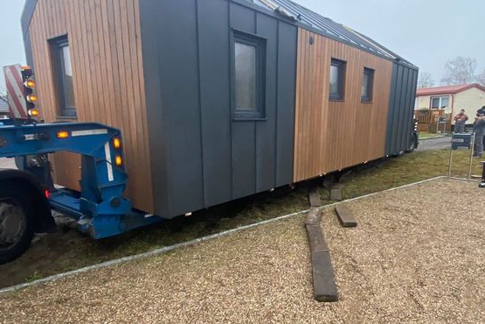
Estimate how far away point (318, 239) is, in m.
4.512
